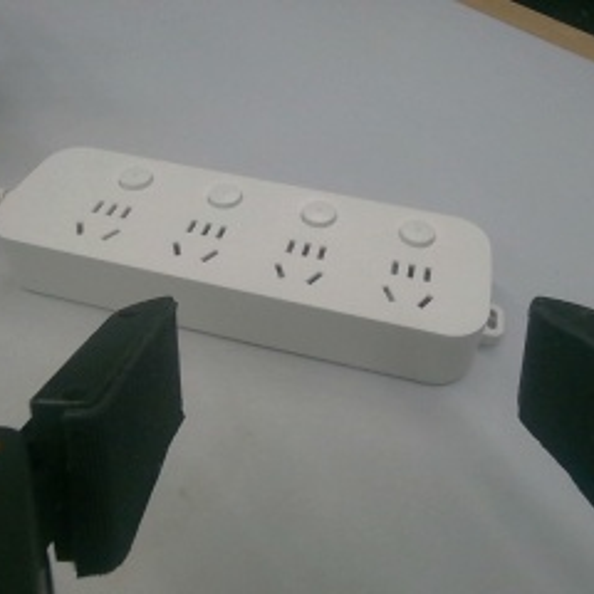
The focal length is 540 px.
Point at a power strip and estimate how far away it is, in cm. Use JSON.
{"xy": [251, 253], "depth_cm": 21.1}
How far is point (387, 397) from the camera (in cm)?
20.7
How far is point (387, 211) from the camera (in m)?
0.233
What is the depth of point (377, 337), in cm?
19.7
